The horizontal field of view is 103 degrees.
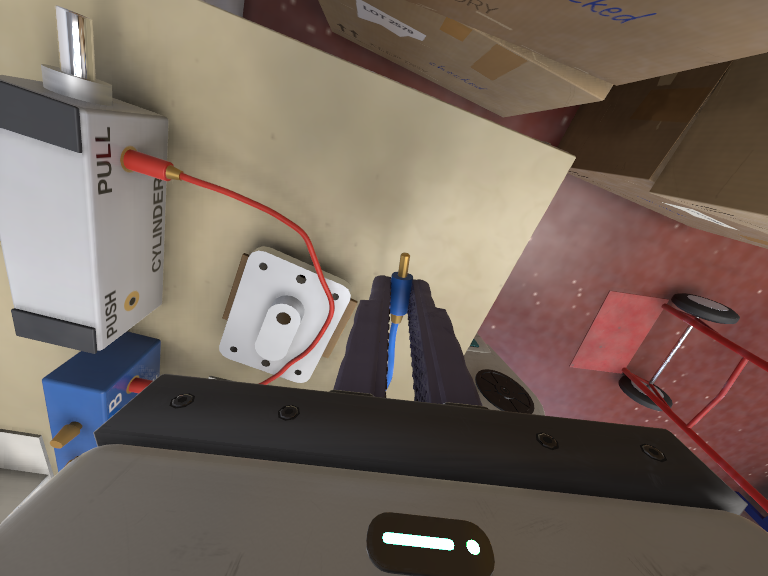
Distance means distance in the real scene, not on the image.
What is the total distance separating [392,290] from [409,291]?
0.43 inches

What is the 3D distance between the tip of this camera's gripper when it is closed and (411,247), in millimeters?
99

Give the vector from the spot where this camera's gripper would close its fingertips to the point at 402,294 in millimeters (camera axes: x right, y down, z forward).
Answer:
(1, 0, -13)

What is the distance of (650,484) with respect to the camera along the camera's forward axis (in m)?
0.061

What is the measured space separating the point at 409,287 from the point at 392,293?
0.012 meters

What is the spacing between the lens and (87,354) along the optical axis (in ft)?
0.958

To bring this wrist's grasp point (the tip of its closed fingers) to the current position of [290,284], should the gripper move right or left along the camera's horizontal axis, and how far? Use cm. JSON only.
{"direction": "left", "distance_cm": 9.5}

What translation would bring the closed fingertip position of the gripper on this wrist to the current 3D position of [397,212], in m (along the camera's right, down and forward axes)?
(0.002, -0.073, 0.073)

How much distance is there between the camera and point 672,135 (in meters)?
0.645

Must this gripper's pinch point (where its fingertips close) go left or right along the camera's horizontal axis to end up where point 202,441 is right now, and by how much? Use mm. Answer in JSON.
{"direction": "left", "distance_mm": 46}

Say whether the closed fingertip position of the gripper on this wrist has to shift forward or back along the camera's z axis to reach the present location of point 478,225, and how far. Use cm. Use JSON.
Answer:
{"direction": "forward", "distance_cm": 7.9}

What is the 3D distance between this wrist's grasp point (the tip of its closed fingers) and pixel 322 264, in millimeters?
121

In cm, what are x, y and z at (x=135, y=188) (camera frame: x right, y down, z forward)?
(-18.7, -7.5, 23.1)

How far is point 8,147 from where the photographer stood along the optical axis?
0.182 m

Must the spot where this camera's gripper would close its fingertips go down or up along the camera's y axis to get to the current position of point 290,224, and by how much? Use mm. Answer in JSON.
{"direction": "up", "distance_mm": 55}

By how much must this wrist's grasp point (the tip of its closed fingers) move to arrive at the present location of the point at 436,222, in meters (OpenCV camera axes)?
(0.038, -0.065, 0.078)

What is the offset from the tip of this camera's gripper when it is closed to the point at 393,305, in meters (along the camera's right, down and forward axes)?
(-0.004, 0.007, -0.009)

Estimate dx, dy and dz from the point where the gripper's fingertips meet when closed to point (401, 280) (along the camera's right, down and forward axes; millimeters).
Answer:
(0, -9, -17)

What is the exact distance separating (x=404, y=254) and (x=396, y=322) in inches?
1.89

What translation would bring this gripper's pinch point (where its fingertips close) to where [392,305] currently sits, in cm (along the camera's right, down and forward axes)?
(-0.5, 0.7, -0.8)
